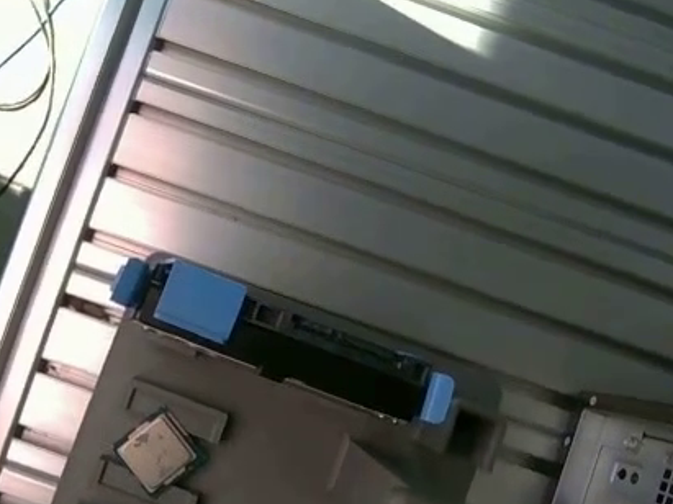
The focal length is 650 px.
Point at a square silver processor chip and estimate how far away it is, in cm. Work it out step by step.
Position in the image: (158, 452)
Edge pixels: (133, 472), (184, 431)
Size in the image = sqrt((184 - 133)^2 + (472 - 431)^2) = 65 px
Actual size: about 3.5 cm
Distance = focal length * actual size / size in the image = 650 * 3.5 / 65 = 35.0 cm
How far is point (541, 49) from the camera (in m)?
0.384
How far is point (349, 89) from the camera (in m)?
0.381
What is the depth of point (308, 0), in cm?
38.2
